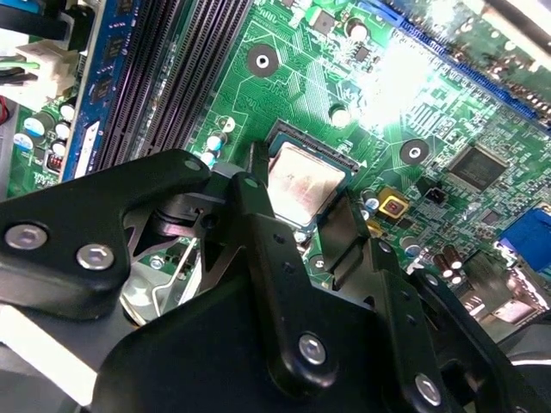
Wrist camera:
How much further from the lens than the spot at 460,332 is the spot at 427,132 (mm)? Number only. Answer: 41
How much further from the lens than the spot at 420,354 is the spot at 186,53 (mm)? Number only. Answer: 49
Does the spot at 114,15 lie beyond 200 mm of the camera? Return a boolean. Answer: false
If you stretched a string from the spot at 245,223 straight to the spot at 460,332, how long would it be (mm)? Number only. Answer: 73
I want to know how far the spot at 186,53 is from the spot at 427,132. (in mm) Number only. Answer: 102
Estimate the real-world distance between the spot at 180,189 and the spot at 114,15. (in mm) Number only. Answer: 55
